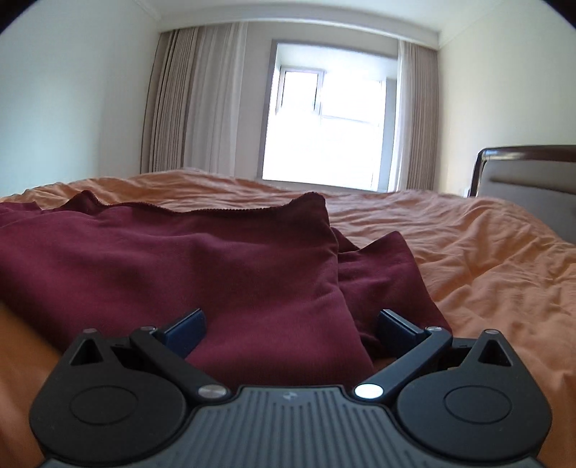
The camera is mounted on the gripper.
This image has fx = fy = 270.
Which is the more faraway one, the spot at pixel <455, 241> or the spot at pixel <189, 45>?
=> Comparing the spot at pixel <455, 241> with the spot at pixel <189, 45>, the object at greater depth is the spot at pixel <189, 45>.
How far is the spot at pixel <236, 65> from me, looking through this camera?
=> Along the camera's viewing axis, the spot at pixel <236, 65> is 2.29 metres out.
Which is closer to the camera if you compare the spot at pixel <469, 117> and the spot at pixel <291, 120>?
=> Comparing how far the spot at pixel <469, 117> and the spot at pixel <291, 120> are from the camera, the nearer is the spot at pixel <469, 117>.
